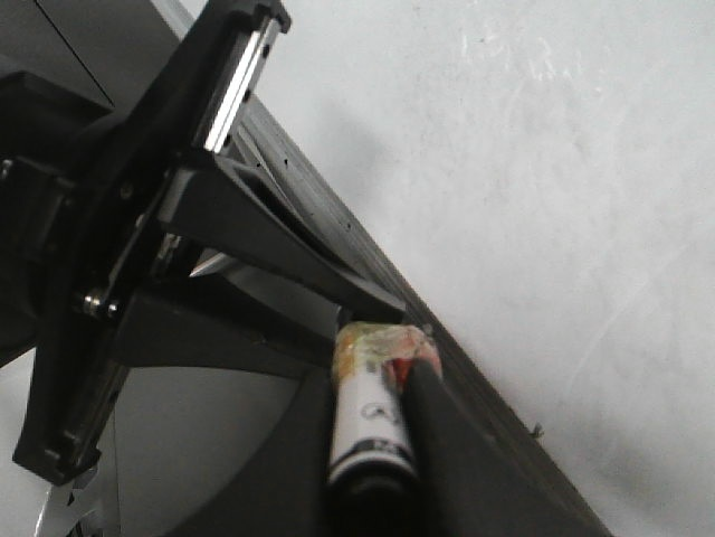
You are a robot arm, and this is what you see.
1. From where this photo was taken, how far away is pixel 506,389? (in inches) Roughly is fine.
8 in
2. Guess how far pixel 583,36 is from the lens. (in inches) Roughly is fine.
7 in
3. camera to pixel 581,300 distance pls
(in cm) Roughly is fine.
19 cm
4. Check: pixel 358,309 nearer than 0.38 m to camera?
yes
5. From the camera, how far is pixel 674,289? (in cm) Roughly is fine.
17 cm
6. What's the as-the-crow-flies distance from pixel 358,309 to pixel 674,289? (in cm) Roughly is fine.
10 cm
